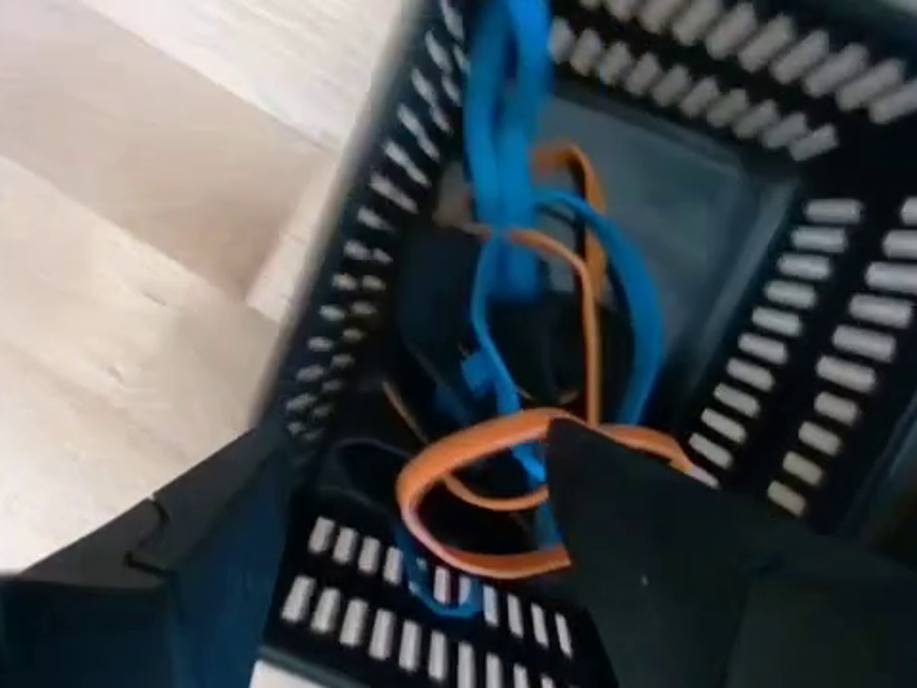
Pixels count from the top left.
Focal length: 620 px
In the camera's picture, would you move the gripper up or down to point at the black basket at column 830, row 172? Up.
how far away is the black basket at column 830, row 172 from the camera in this shot
In inches, please. ~5.6 in.
Horizontal alignment with the black basket at column 830, row 172 requires moving which way, left or right? Right.
